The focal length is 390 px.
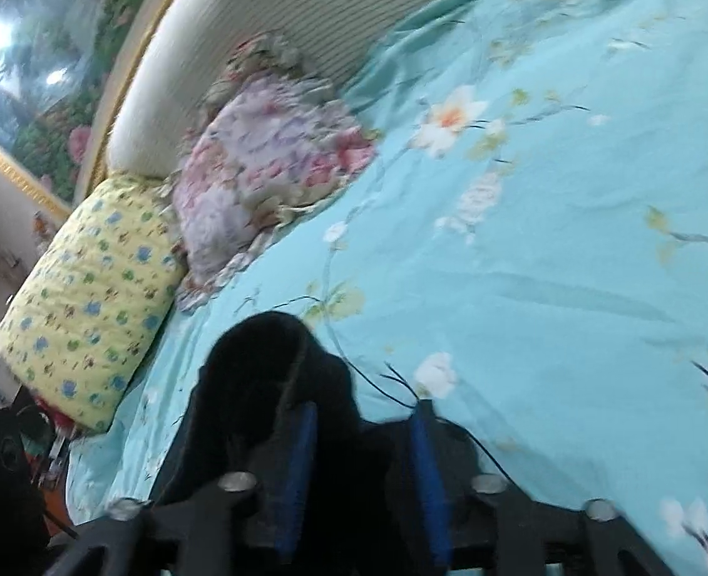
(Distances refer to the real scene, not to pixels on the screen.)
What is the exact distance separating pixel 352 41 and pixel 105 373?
0.70 m

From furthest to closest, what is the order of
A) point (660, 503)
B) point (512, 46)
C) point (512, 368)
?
point (512, 46) > point (512, 368) > point (660, 503)

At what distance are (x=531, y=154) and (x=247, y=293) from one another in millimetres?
395

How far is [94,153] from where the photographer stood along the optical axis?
101.8 cm

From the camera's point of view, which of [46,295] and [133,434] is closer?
[133,434]

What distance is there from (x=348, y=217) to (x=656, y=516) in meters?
0.38

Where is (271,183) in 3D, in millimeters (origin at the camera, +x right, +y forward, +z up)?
(-113, 512, 145)

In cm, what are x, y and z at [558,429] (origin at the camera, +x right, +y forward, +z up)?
(8.2, 13.1, -5.5)

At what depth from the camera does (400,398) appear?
21.4cm

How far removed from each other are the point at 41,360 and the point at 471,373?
0.78m

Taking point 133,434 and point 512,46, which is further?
point 133,434

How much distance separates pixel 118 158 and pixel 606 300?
3.014ft

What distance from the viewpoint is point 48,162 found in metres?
1.08

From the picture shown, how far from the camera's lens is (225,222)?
577 millimetres

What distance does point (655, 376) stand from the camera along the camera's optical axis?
0.357 feet

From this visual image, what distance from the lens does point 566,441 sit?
4.91 inches

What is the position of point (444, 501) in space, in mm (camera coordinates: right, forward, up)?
(19, 71, -45)

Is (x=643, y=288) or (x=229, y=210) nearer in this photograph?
(x=643, y=288)

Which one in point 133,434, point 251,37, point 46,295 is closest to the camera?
point 251,37

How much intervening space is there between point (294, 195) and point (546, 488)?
0.47 meters

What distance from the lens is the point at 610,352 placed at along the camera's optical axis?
13.1 cm

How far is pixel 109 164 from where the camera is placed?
0.76 meters

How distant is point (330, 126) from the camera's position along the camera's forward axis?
0.49 metres
